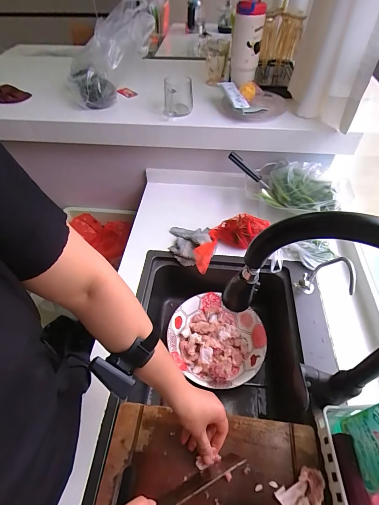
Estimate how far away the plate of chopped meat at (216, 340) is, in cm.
77.4
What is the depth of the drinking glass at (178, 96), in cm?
78.2
